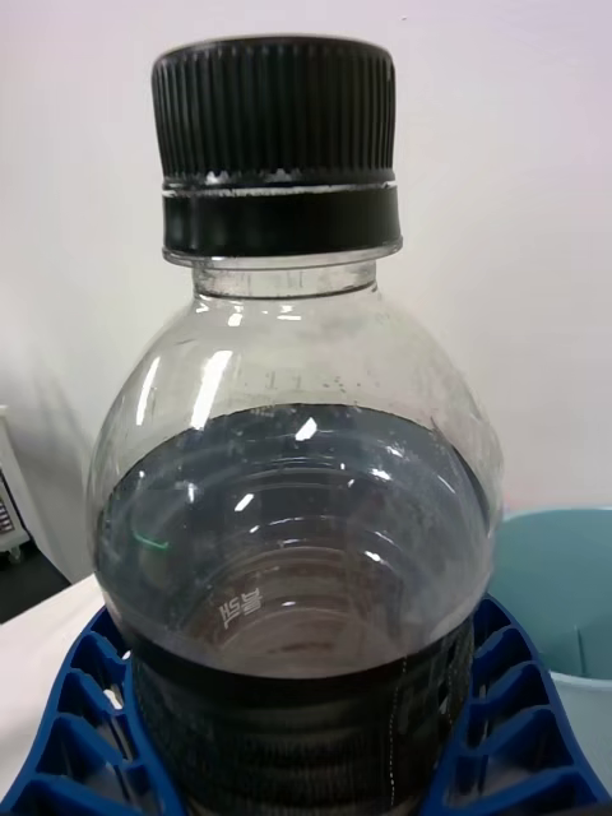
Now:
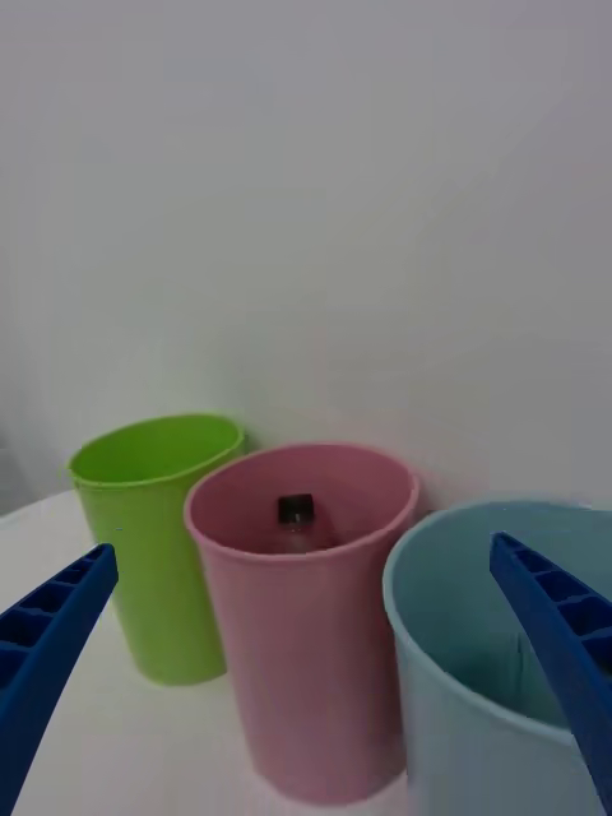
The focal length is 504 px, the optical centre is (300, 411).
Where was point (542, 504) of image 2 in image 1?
[583, 517]
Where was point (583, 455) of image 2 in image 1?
out of view
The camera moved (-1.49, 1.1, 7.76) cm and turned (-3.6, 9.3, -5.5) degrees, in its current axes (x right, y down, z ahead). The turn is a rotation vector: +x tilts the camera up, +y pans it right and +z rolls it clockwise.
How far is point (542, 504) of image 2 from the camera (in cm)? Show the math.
Match in image 1: (583, 517)
Lens distortion: small
Without the rotation = (583, 517) rotated by (3.6, -9.3, 5.5) degrees = (472, 499)
Disparity in x = 472 - 542 = -70 px
Pixels from centre = 472 - 300 = 172 px
Depth = (focal length * move right - pixels from centre * move ahead) / disparity = (504 * (-1.49) - 172 * 7.76) / (-70) = (-750.96 - 1334.72) / (-70) = -2085.68 / (-70) = 29.8 cm
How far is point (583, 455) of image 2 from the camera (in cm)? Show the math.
Match in image 1: out of view, so can't triangulate
Depth by eye: about 30.8 cm
